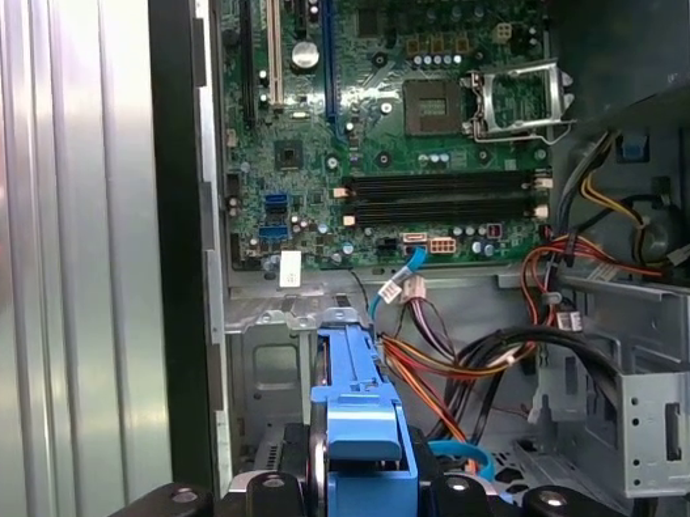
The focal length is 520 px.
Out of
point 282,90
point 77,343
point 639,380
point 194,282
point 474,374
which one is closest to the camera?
point 194,282

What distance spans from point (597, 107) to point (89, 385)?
1.405 ft

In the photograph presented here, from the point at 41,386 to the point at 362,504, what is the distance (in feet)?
1.263

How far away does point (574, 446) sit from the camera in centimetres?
38.7

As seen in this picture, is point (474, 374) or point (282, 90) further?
point (282, 90)

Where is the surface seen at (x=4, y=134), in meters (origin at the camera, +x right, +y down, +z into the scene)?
(-0.272, -0.099, 0.395)

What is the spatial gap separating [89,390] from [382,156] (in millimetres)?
299

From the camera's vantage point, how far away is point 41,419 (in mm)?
407

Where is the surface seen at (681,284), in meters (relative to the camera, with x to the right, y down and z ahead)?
(0.225, 0.017, 0.356)

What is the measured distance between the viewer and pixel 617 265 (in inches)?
14.18

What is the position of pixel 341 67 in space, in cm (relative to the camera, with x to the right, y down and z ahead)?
(-0.3, -14.5, 39.0)

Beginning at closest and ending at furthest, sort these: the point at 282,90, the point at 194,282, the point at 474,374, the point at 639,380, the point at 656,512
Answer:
the point at 194,282 → the point at 639,380 → the point at 656,512 → the point at 474,374 → the point at 282,90

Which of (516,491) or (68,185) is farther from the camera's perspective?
(68,185)

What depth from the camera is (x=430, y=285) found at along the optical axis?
16.15 inches

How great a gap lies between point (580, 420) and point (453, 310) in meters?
0.116

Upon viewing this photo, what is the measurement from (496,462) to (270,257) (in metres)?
0.232

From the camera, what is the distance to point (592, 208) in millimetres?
413

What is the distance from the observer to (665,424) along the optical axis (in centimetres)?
26.1

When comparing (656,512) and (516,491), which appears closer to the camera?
(656,512)

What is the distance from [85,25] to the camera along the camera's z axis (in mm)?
393

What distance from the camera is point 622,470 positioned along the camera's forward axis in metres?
0.262

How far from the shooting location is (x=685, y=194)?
0.409 meters

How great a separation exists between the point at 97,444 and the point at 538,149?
420 mm
